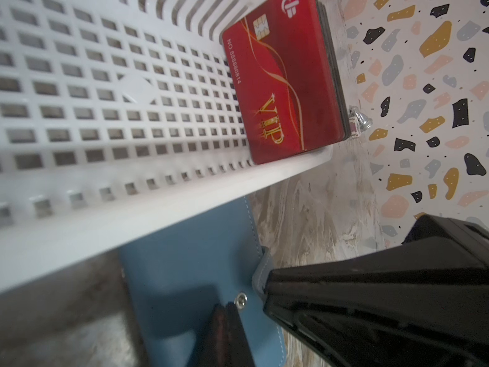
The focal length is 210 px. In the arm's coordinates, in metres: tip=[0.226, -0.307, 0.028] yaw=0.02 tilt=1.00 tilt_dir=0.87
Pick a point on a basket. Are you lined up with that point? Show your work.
Basket: pixel (155, 208)
Where the gripper would land, going straight down: (196, 311)
Offset right in the picture ≈ -0.048 m
Offset up in the picture ≈ 0.038 m
Picture right, in the arm's axes = (cos(yaw), sin(yaw)) = (cos(0.02), sin(0.02)) = (1.000, 0.020)
Picture up, in the arm's axes = (-sin(yaw), cos(yaw)) = (-0.020, 1.000)
Move = offset right × picture right + offset up × picture up = -0.048 × (1.000, 0.020) + 0.038 × (-0.020, 1.000) = (-0.049, 0.037) m
Target = tip + move = (0.226, -0.307) + (-0.049, 0.037) = (0.177, -0.270) m
Length of the move = √((-0.049)² + 0.037²) = 0.061 m
Lined up (within 0.02 m)? 0.061 ≥ 0.02, so no
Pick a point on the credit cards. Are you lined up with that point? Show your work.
Credit cards: pixel (282, 87)
Where the gripper would land, going straight down: (196, 311)
Offset right in the picture ≈ 0.033 m
Offset up in the picture ≈ 0.119 m
Picture right, in the arm's axes = (cos(yaw), sin(yaw)) = (cos(0.02), sin(0.02)) = (1.000, 0.020)
Picture up, in the arm's axes = (-sin(yaw), cos(yaw)) = (-0.020, 1.000)
Move = offset right × picture right + offset up × picture up = 0.033 × (1.000, 0.020) + 0.119 × (-0.020, 1.000) = (0.031, 0.120) m
Target = tip + move = (0.226, -0.307) + (0.031, 0.120) = (0.257, -0.187) m
Length of the move = √(0.031² + 0.120²) = 0.124 m
Lined up (within 0.02 m)? 0.124 ≥ 0.02, so no
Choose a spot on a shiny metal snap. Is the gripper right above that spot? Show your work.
Shiny metal snap: pixel (241, 299)
Where the gripper would land, going straight down: (196, 311)
Offset right in the picture ≈ 0.017 m
Offset up in the picture ≈ 0.004 m
Picture right, in the arm's axes = (cos(yaw), sin(yaw)) = (cos(0.02), sin(0.02)) = (1.000, 0.020)
Picture up, in the arm's axes = (-sin(yaw), cos(yaw)) = (-0.020, 1.000)
Move = offset right × picture right + offset up × picture up = 0.017 × (1.000, 0.020) + 0.004 × (-0.020, 1.000) = (0.017, 0.004) m
Target = tip + move = (0.226, -0.307) + (0.017, 0.004) = (0.243, -0.303) m
Length of the move = √(0.017² + 0.004²) = 0.017 m
Lined up (within 0.02 m)? 0.017 < 0.02, so yes
